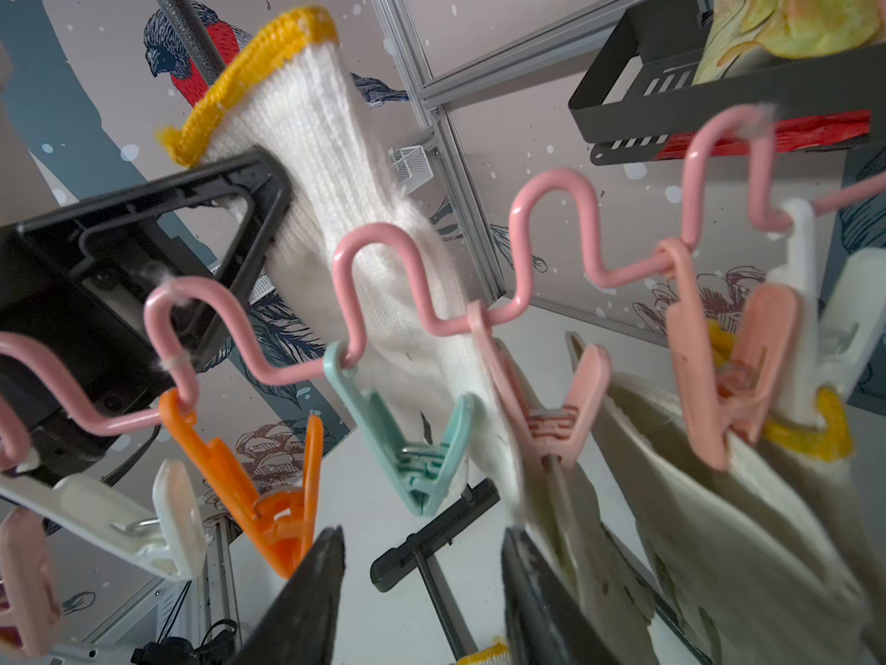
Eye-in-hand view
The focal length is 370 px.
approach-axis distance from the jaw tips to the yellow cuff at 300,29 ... 2 inches
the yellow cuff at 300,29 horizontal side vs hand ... Left
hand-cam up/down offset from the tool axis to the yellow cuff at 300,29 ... 4 inches up
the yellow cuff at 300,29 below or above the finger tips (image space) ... Above
